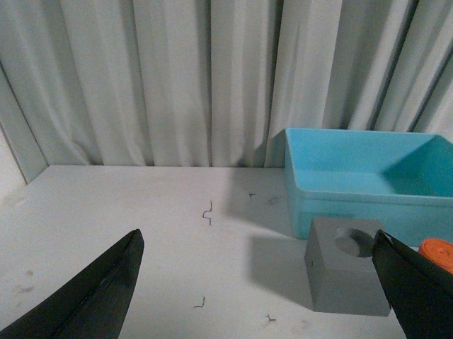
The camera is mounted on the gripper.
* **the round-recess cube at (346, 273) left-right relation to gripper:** Right.
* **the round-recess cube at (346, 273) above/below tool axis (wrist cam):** 184 millimeters down.
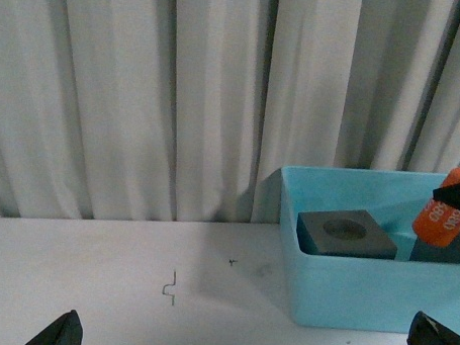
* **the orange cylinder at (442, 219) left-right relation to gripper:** Right.
